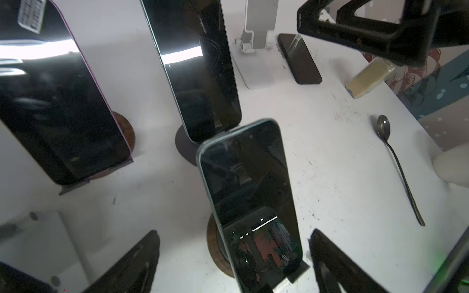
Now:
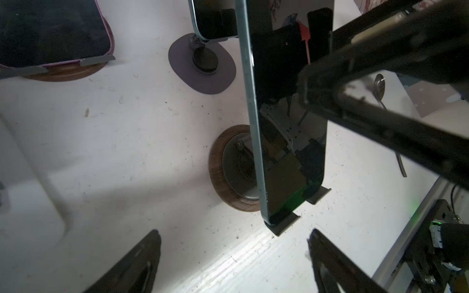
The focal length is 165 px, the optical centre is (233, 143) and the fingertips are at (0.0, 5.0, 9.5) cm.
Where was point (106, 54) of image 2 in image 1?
[127, 159]
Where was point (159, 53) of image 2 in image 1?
[167, 140]
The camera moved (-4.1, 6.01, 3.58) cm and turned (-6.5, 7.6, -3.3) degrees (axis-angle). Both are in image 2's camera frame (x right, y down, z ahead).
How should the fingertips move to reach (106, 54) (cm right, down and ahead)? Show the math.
Same point in image 1: (127, 159)
Lens distortion: small, but non-square pixels can throw off triangulation
Depth: about 13.8 cm
Right of the camera: about -10.7 cm
Down from the camera: about -7.0 cm
From the fingertips = (right, down, depth) - fingertips = (-10.7, -7.0, 13.8) - (0.0, 5.0, 9.5) = (-10.7, -12.0, 4.3) cm
Between the fingers? no
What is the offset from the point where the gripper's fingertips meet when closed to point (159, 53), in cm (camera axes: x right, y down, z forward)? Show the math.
Same point in image 1: (167, 140)
Lens distortion: small, but non-square pixels can throw off triangulation
Depth: about 19.2 cm
Right of the camera: about -8.7 cm
Down from the camera: about -9.8 cm
From the fingertips = (right, down, depth) - fingertips = (-8.7, -9.8, 19.2) - (0.0, 5.0, 9.5) = (-8.7, -14.8, 9.7) cm
Between the fingers? no
